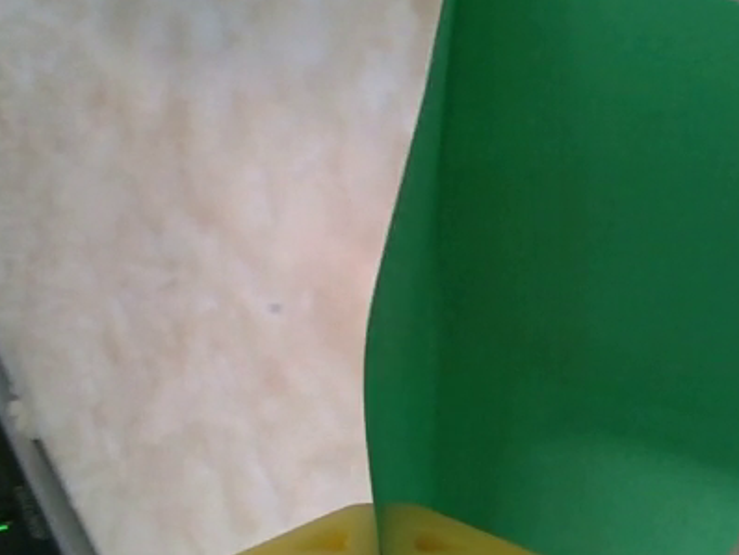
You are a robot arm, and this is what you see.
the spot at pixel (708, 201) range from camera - 0.12 metres.
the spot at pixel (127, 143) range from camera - 0.30 metres.
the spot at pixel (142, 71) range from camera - 0.29 metres.
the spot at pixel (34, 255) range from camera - 0.40 metres.
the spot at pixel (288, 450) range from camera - 0.22 metres.
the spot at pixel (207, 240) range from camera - 0.26 metres.
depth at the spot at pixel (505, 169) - 0.14 metres.
